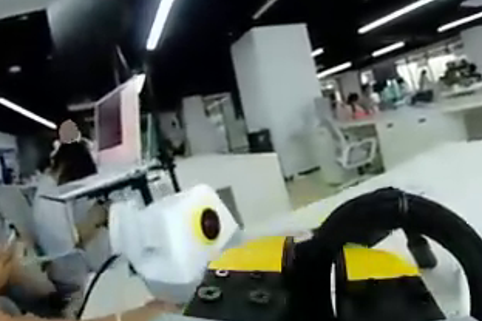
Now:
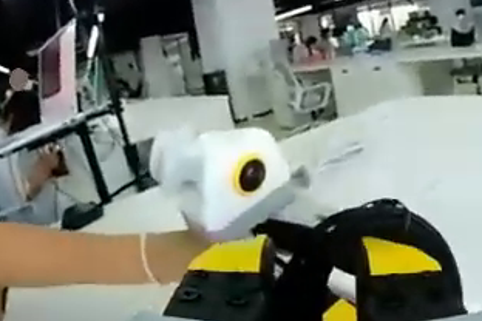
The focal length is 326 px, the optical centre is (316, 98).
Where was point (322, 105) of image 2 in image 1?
[368, 160]
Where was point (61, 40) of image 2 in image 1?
[122, 95]
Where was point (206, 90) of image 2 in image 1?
[250, 148]
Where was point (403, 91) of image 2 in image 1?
[448, 140]
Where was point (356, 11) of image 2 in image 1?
[394, 65]
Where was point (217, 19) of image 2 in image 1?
[259, 79]
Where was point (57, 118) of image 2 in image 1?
[118, 169]
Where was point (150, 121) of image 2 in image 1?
[195, 177]
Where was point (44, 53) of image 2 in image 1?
[101, 106]
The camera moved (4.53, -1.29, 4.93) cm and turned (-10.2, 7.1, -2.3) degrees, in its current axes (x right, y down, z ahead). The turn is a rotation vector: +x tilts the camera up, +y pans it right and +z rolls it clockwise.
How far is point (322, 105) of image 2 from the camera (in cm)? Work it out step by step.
Same point in image 1: (368, 160)
Lens distortion: small
Without the rotation = (368, 160) rotated by (10.2, -7.1, 2.3) degrees = (325, 102)
Parallax in x = 325 - 322 = 3 px, too small to triangulate
Estimated depth: about 330.2 cm
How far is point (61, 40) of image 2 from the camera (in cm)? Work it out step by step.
Same point in image 1: (122, 95)
Lens distortion: too large to triangulate
Estimated depth: about 69.0 cm
